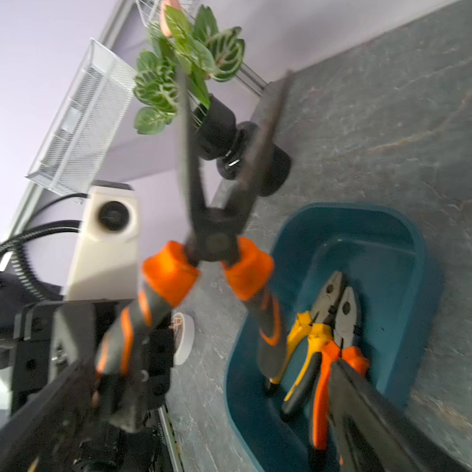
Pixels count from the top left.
> left/right distance from the fingertips to the yellow-handled pliers near 313,336
That's 11.4 cm right.
> left shift needed to align gripper with the storage box near 399,243?
nope
> After going 30 cm forward, am I still short of the storage box near 399,243?
nope
